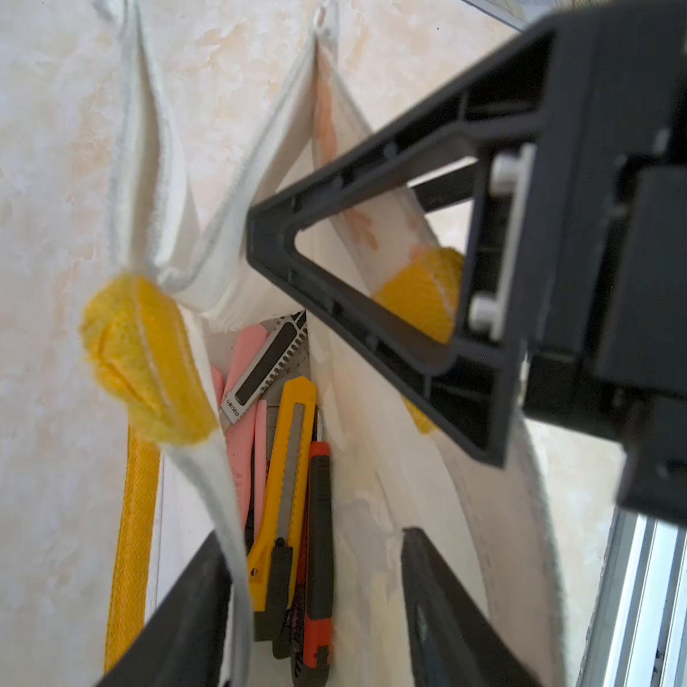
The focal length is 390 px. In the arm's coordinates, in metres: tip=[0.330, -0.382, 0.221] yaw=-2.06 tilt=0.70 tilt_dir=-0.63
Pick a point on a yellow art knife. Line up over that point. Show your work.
Yellow art knife: at (289, 469)
Spot straight below the gripper: (290, 473)
Gap right in the picture ≈ -0.001 m
Gap up in the picture ≈ 0.003 m
Picture right, in the arm's axes = (cos(yaw), sin(yaw)) = (cos(-2.06), sin(-2.06)) = (-0.470, -0.883)
Picture up, in the arm's axes = (-sin(yaw), cos(yaw)) = (0.883, -0.470)
Move = gap right · picture right + gap up · picture up = -0.001 · (-0.470, -0.883) + 0.003 · (0.883, -0.470) = (0.003, -0.001) m
Target = tip + move = (0.330, -0.382) + (0.003, -0.001) = (0.333, -0.383) m
Length of the move = √(0.003² + (-0.001)²) = 0.003 m
Lined up to begin with (within 0.02 m)? 0.003 < 0.02, so yes
